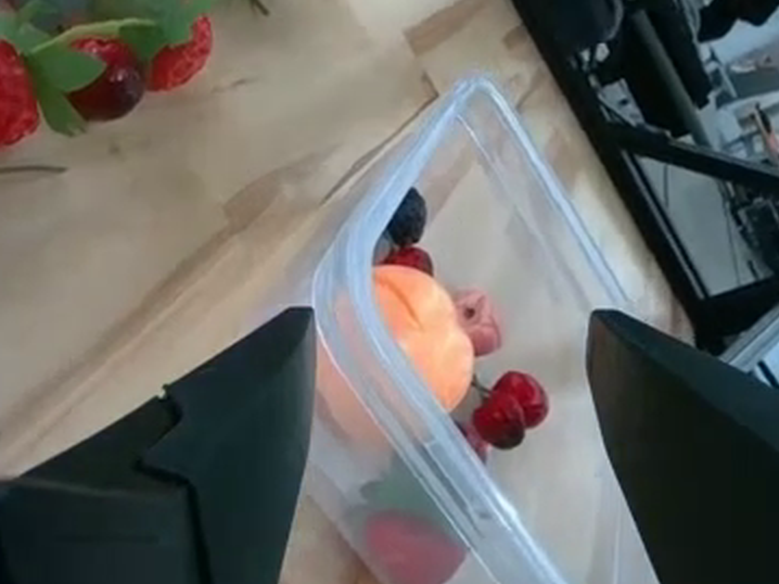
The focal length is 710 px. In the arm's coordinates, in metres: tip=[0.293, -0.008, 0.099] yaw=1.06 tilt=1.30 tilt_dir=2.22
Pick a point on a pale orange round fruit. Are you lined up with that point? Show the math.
Pale orange round fruit: at (417, 322)
Spot straight below the gripper: (61, 489)
Error right in the image ≈ 0.069 m
Error up in the image ≈ 0.061 m
Image right, in the arm's axes = (cos(yaw), sin(yaw)) = (cos(1.06), sin(1.06)) = (0.489, 0.872)
Image up, in the arm's axes = (-sin(yaw), cos(yaw)) = (-0.872, 0.489)
Move = error right · image right + error up · image up = 0.069 · (0.489, 0.872) + 0.061 · (-0.872, 0.489) = (-0.019, 0.090) m
Target = tip + move = (0.293, -0.008) + (-0.019, 0.090) = (0.274, 0.082) m
Length of the move = √((-0.019)² + 0.090²) = 0.092 m
Lined up (within 0.02 m)? 0.092 ≥ 0.02, so no
